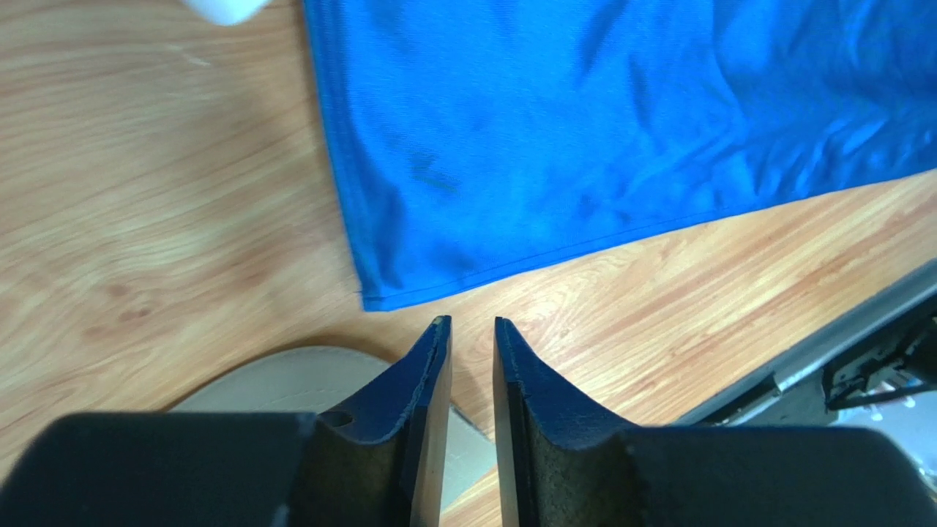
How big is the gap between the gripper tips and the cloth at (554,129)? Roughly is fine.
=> The fingertips are 9 centimetres from the cloth at (554,129).
